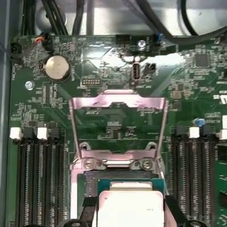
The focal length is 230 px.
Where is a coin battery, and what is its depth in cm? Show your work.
Pixel: (58, 68)
Edges: (44, 68), (70, 68)
Size in the image = 70 - 44 = 26 px
Actual size ~ 2.2 cm
Depth = focal length * actual size / size in the image = 230 * 2.2 / 26 = 19.5 cm
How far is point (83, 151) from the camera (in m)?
0.186
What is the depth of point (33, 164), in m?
0.184
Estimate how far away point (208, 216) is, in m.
0.180
